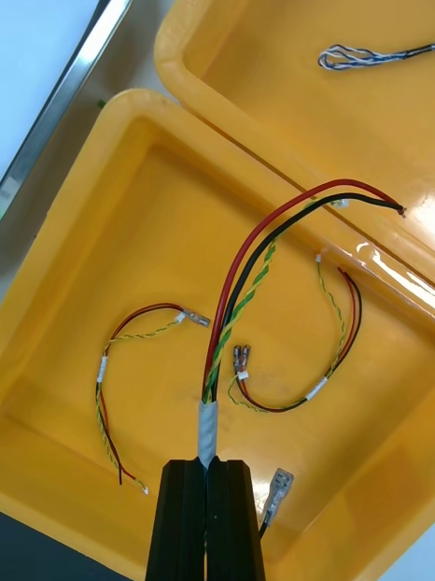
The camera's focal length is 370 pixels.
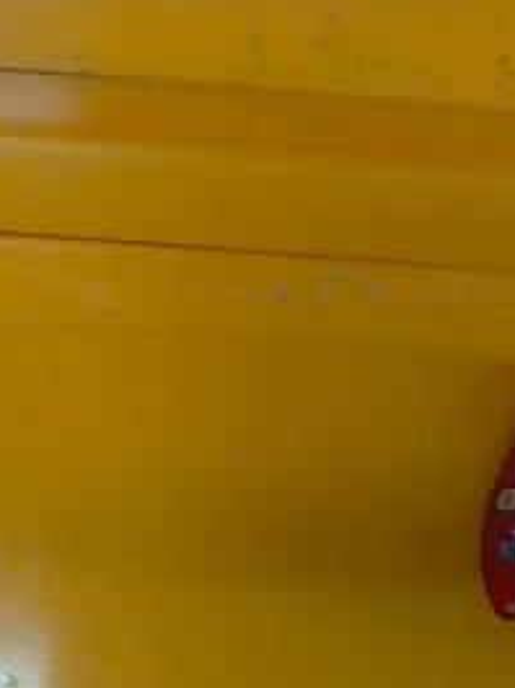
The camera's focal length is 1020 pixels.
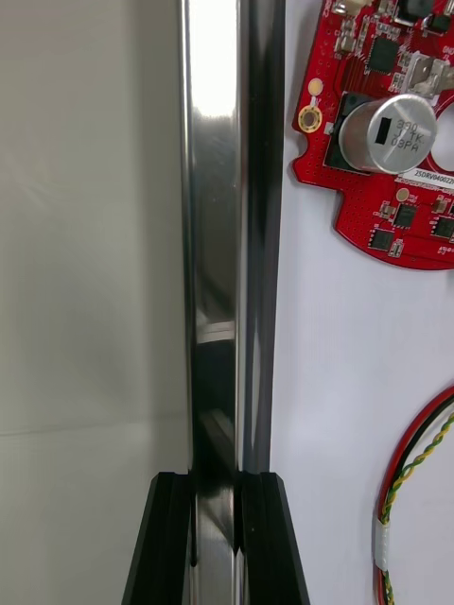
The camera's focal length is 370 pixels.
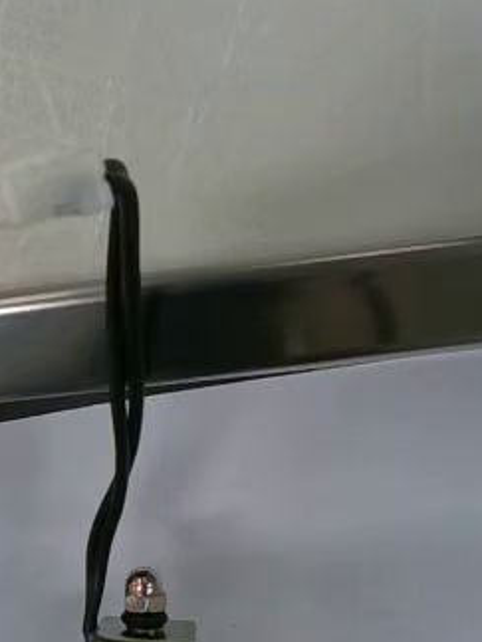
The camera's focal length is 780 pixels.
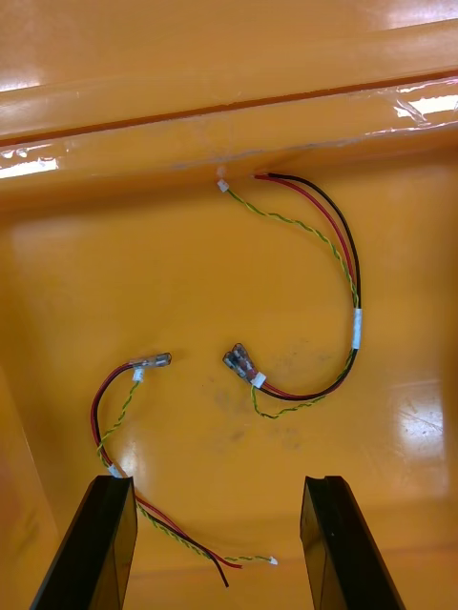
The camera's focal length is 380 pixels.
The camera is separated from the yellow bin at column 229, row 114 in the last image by 13 centimetres.
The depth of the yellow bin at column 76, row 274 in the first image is 29 centimetres.
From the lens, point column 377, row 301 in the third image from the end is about 12 centimetres away.
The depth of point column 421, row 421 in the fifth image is 24 centimetres.
